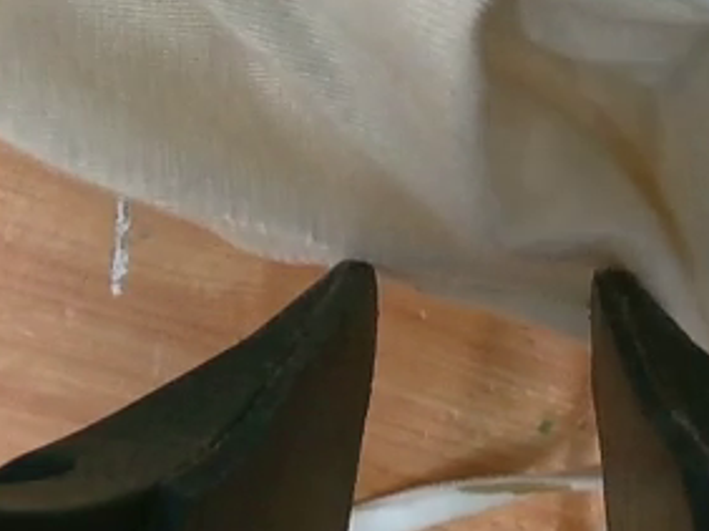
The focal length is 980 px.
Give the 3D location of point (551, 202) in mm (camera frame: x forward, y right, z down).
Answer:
(117, 24, -8)

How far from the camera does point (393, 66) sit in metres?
0.105

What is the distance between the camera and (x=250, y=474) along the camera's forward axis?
8.6 centimetres

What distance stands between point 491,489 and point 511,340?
3.5 centimetres

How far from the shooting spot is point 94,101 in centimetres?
12.3

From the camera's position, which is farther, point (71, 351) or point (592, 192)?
point (71, 351)

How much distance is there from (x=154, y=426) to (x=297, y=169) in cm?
4.5

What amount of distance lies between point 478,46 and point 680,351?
0.129 feet

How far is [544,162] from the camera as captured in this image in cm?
11.4

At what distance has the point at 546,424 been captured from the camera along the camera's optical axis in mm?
237

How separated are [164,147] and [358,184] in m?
0.025

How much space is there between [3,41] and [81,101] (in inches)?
0.43

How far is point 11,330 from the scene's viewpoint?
0.772ft

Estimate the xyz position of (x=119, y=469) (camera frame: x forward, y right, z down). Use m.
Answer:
(0.079, -0.017, 0.015)

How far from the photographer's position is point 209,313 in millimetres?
235

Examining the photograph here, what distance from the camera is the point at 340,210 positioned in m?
0.132

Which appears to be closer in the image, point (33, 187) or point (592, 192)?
point (592, 192)

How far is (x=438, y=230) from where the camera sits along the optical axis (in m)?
0.131

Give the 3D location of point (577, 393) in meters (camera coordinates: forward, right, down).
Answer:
(0.237, 0.054, 0.031)

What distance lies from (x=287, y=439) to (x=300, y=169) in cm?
4.1
